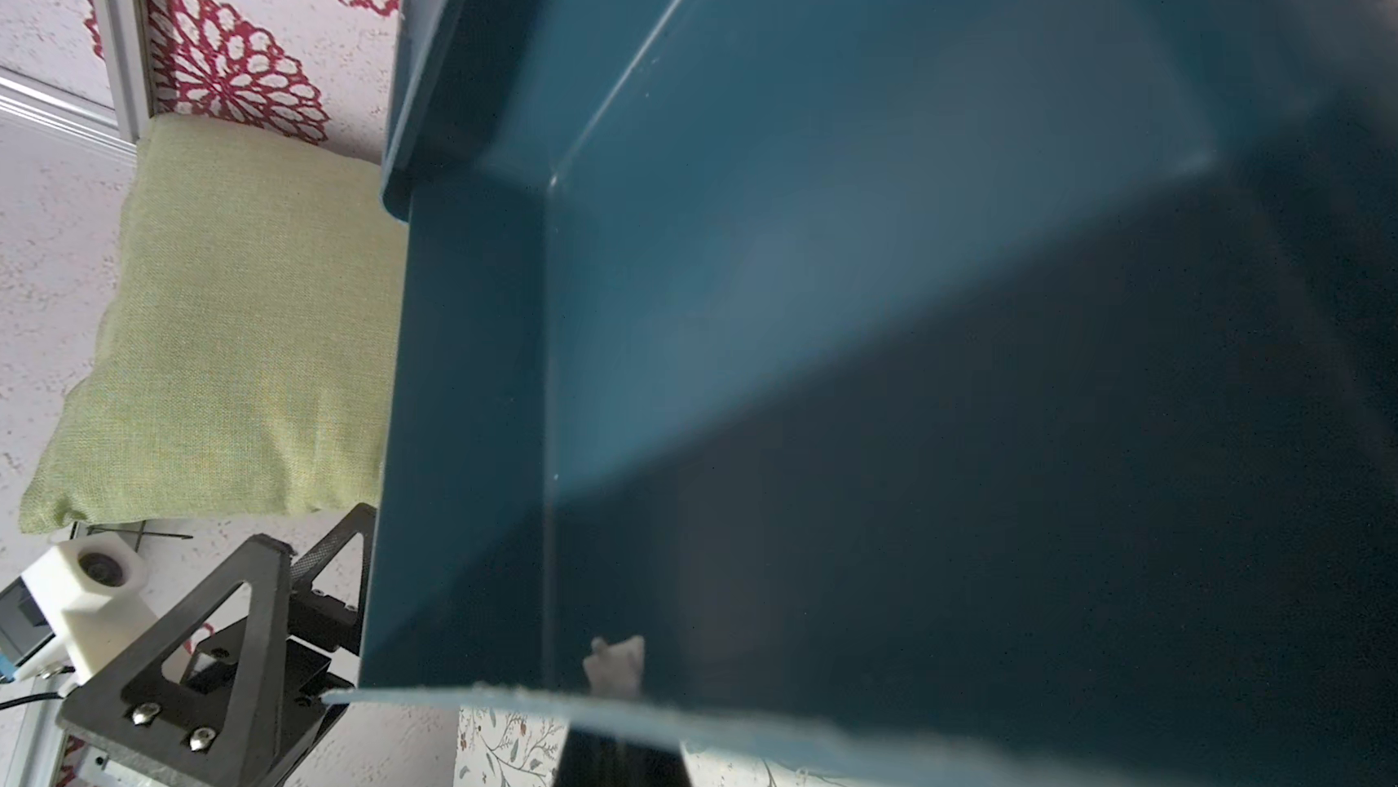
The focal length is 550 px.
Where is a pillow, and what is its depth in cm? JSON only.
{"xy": [227, 413], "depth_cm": 47.6}
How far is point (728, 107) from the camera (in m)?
0.14
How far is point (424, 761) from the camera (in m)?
0.69
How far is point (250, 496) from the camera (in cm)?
50.0
